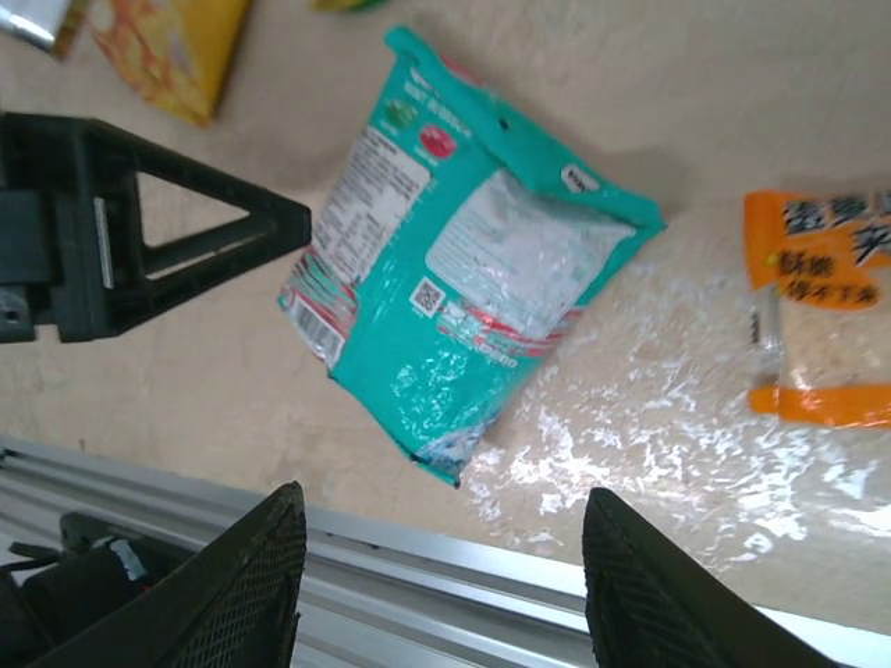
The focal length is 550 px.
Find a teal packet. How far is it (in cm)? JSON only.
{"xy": [468, 237], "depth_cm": 20.6}
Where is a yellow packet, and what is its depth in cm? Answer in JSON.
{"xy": [169, 48], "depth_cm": 30.6}
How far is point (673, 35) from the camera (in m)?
0.19
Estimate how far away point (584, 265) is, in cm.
19.7
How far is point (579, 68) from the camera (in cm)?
21.1
